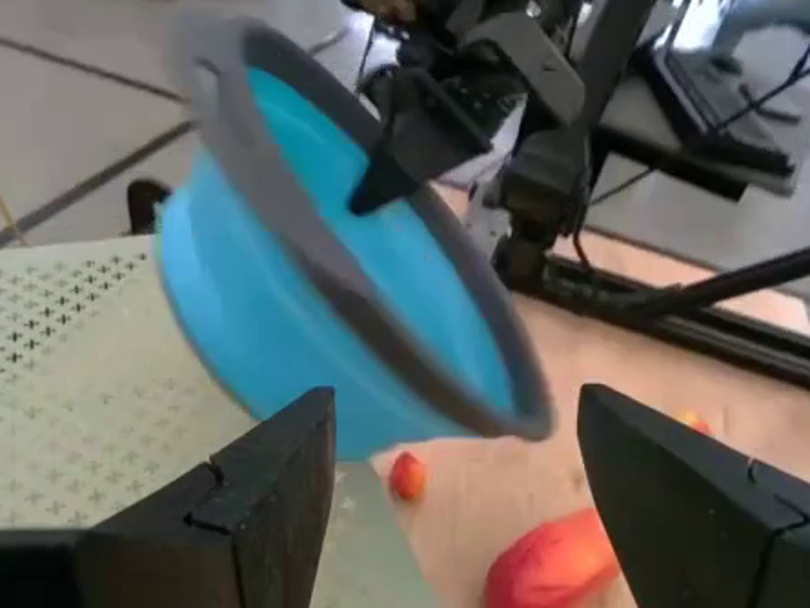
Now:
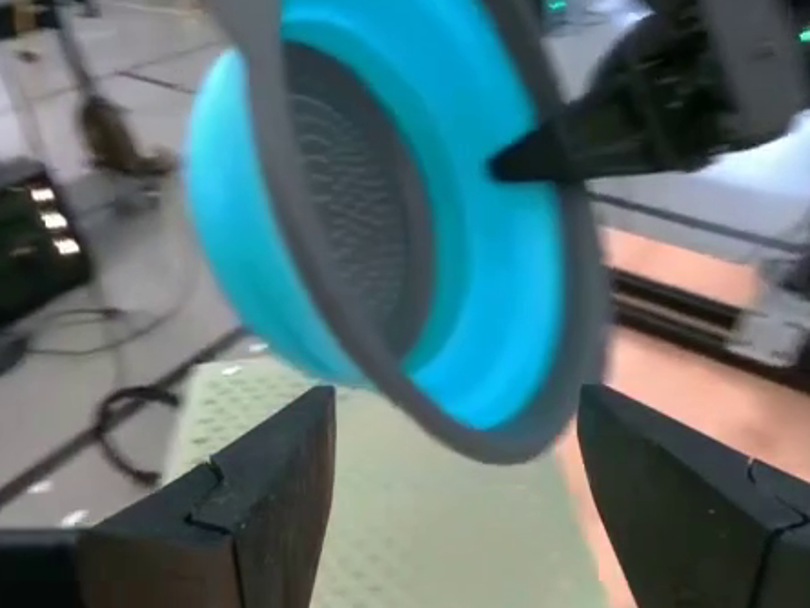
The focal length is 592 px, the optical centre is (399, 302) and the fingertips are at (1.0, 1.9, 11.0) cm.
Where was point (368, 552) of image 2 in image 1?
[124, 455]
